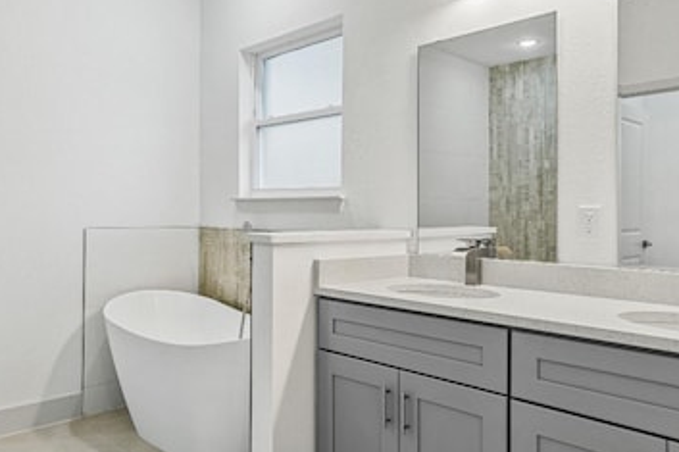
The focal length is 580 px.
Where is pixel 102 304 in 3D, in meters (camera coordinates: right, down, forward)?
(-1.37, 0.45, 3.31)

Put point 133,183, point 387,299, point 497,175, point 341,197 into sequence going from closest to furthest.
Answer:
point 387,299, point 497,175, point 341,197, point 133,183

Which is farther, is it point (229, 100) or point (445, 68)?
point (229, 100)

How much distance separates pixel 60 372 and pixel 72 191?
1.00 meters

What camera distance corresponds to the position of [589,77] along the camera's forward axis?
6.64ft

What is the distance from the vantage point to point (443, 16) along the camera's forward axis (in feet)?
7.95

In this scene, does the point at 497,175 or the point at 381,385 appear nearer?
the point at 381,385

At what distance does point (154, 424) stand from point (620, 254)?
2127mm

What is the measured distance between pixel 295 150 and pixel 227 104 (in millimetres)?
582

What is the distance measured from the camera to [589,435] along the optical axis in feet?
4.67

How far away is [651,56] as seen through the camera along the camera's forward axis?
6.22 feet

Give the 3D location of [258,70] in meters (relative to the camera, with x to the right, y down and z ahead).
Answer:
(-0.50, -0.96, 3.53)

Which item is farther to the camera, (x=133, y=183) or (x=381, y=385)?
(x=133, y=183)

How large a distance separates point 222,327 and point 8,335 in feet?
3.66

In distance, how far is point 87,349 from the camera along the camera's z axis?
3.25m

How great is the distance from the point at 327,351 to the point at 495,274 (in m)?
0.71

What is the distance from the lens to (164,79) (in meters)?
3.58

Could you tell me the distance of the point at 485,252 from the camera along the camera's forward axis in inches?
89.7

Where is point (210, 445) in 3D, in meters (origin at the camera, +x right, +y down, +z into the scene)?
(-0.55, 0.93, 2.45)

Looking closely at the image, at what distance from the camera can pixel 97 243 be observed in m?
3.29

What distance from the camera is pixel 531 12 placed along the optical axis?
2.16m

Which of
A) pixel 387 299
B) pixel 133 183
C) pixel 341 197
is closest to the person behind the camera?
pixel 387 299

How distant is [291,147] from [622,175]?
1.84 meters
